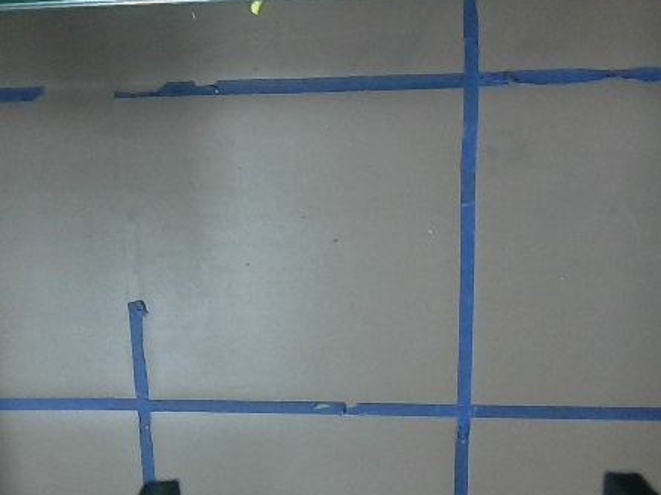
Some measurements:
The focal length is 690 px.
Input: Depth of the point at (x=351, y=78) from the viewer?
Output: 0.471 m, roughly.
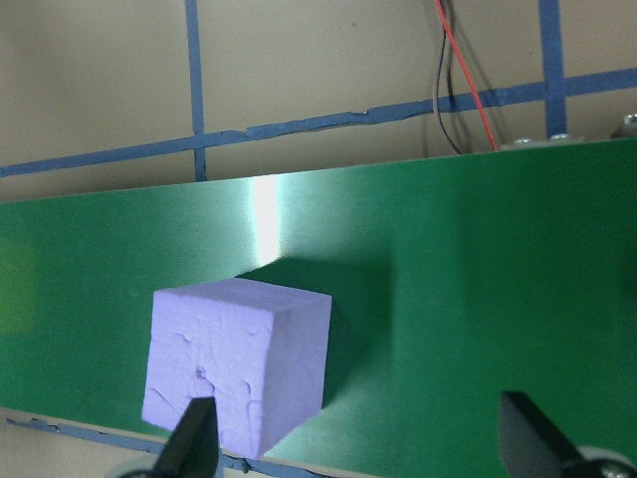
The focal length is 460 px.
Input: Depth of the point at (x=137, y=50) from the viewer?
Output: 0.366 m, roughly.
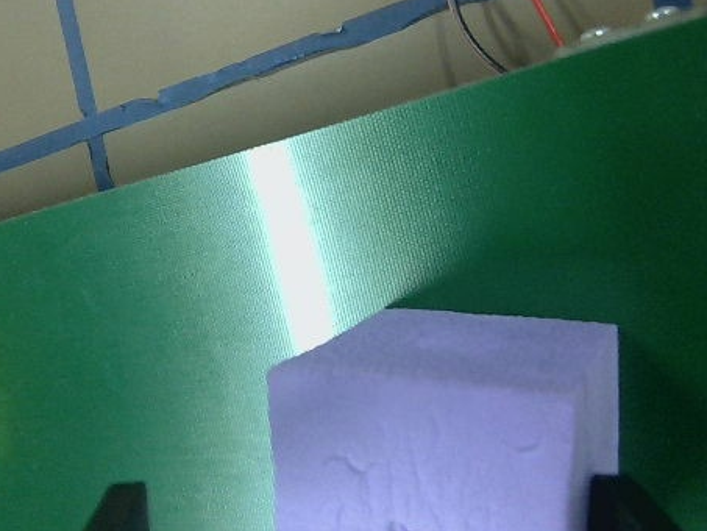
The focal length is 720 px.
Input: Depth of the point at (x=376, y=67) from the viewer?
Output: 0.262 m, roughly.
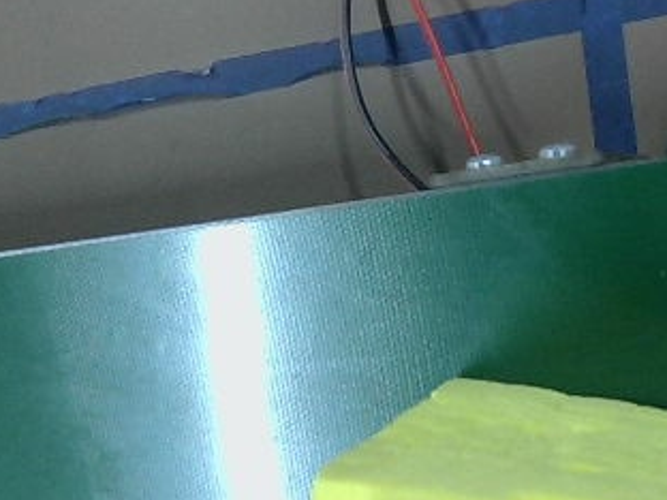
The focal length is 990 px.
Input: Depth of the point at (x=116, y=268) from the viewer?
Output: 0.212 m, roughly.
